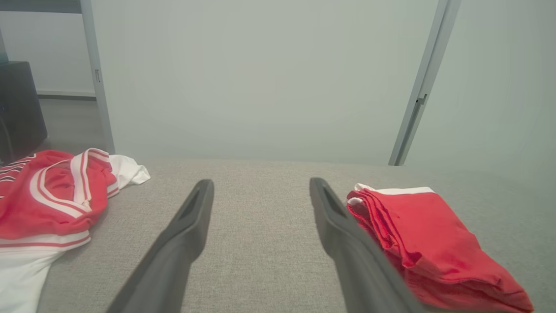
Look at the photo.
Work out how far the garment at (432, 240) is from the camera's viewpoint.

Around 24.8 centimetres.

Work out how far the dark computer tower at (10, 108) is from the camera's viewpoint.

Around 105.6 centimetres.

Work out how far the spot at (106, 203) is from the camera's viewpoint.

Around 29.4 centimetres.

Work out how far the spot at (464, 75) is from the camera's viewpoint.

Around 81.1 centimetres.

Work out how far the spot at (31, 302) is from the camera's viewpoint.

Around 17.8 centimetres.

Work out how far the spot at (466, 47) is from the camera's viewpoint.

Around 77.5 centimetres.

